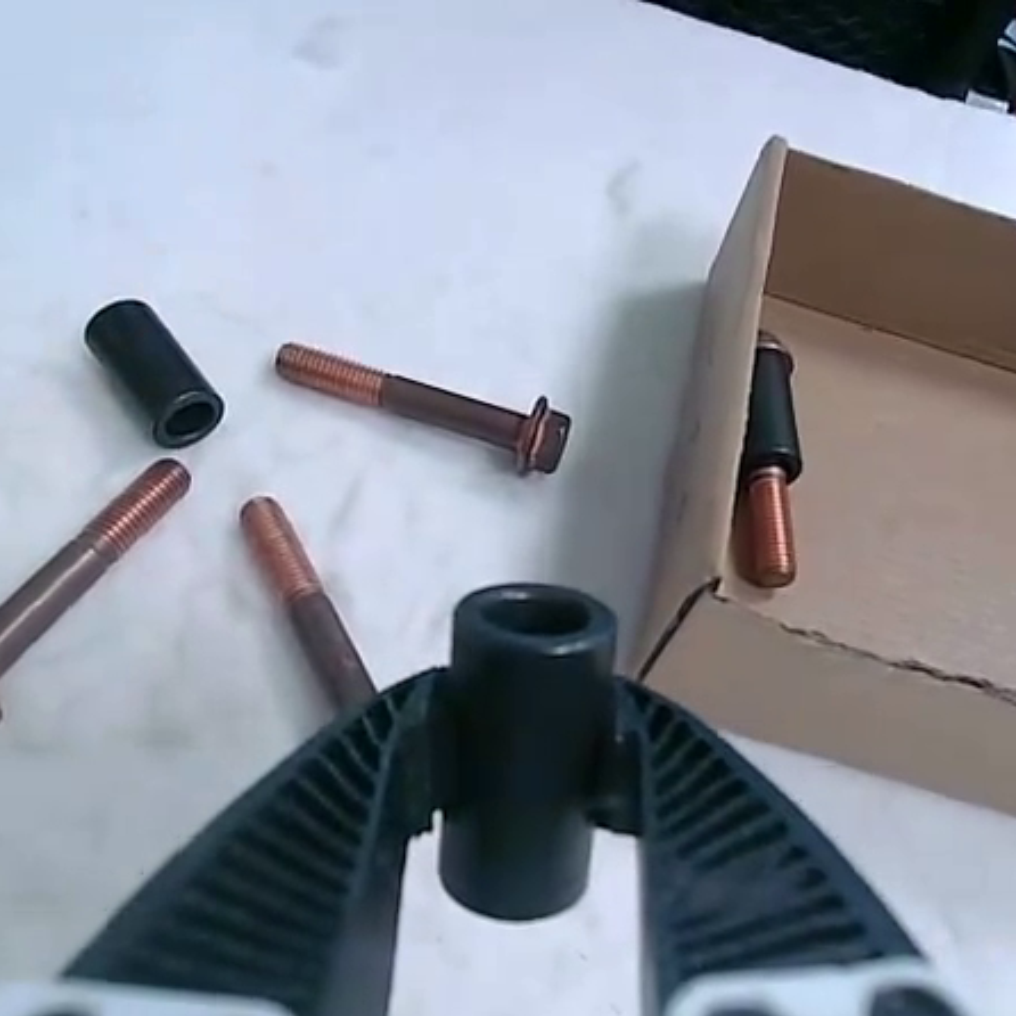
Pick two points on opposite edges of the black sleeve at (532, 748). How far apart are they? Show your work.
True span: about 4.3 cm
Edge pixels: (517, 583), (549, 916)
Span in the image = sqrt((549 - 517)^2 + (916 - 583)^2) = 335 px
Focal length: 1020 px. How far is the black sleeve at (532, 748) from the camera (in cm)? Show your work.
Depth = focal length * true span / span in the image = 1020 * 4.3 / 335 = 13.1 cm
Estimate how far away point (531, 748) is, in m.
0.12
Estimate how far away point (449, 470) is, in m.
0.26
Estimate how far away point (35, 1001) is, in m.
0.08
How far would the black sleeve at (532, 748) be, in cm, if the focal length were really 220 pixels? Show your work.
Depth = focal length * true span / span in the image = 220 * 4.3 / 335 = 2.8 cm
